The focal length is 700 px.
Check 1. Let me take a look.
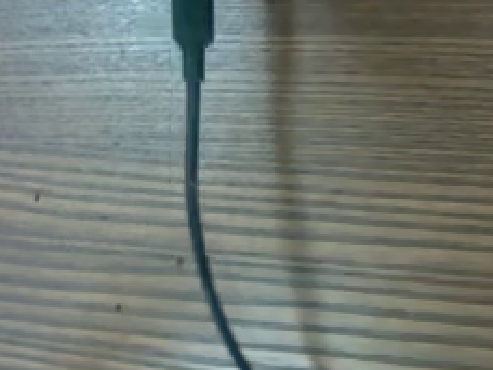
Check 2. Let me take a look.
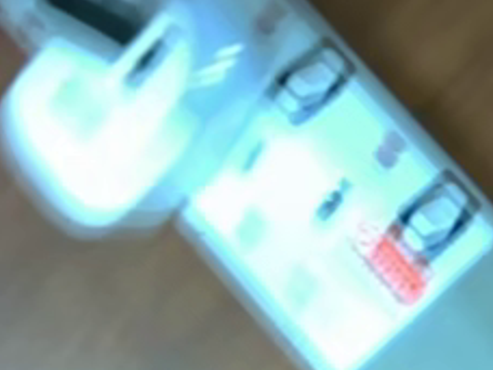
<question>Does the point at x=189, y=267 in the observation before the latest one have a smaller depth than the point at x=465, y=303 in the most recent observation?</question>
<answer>No</answer>
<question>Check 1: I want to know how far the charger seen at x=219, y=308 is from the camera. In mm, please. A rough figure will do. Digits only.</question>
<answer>269</answer>
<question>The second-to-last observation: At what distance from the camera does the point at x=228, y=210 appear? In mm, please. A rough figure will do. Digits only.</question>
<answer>261</answer>
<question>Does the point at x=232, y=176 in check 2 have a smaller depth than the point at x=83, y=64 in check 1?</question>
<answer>Yes</answer>
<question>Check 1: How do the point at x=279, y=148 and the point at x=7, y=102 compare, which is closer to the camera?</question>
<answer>point at x=279, y=148</answer>
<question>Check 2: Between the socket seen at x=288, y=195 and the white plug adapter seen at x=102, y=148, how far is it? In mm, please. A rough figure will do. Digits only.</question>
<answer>51</answer>
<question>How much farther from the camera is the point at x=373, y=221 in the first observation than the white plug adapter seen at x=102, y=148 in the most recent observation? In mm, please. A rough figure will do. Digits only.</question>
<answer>45</answer>
